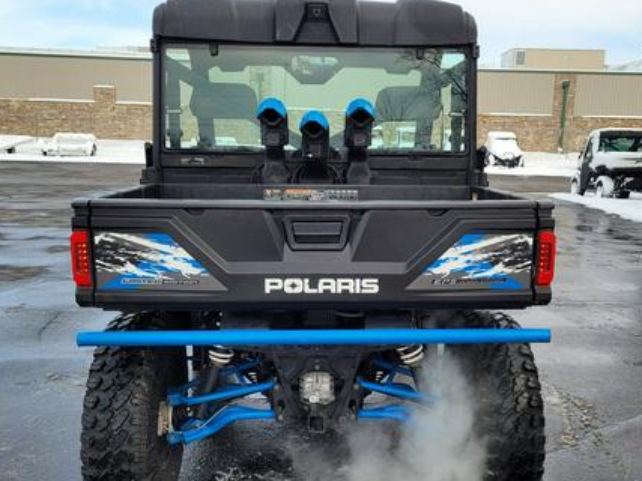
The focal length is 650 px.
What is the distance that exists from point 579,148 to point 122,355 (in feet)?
132

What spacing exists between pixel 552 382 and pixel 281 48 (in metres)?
3.19

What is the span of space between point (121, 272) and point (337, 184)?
172cm

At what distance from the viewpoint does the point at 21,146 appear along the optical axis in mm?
37576

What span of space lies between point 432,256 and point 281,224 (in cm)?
63

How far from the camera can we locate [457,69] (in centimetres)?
404

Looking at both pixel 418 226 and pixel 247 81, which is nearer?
pixel 418 226

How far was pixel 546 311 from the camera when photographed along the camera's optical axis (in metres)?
6.99

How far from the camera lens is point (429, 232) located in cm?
265

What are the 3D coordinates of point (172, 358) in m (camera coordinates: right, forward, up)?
(-0.73, 3.19, -0.58)

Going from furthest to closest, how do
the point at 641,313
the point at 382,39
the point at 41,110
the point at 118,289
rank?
the point at 41,110
the point at 641,313
the point at 382,39
the point at 118,289

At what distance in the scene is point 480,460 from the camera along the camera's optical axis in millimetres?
3098

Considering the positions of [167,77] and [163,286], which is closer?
[163,286]

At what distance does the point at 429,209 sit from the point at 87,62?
41197mm

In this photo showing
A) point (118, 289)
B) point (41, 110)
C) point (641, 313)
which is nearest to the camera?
point (118, 289)

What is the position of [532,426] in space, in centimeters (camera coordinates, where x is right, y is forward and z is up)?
(97, 295, -85)

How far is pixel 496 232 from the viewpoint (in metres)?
2.65

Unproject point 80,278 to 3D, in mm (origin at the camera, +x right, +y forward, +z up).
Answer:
(-947, 2583, -152)

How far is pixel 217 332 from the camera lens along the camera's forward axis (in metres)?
2.62

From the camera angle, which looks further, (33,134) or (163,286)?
(33,134)

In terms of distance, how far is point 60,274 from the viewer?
27.6ft

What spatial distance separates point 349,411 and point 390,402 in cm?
162

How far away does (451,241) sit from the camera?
2.64 meters
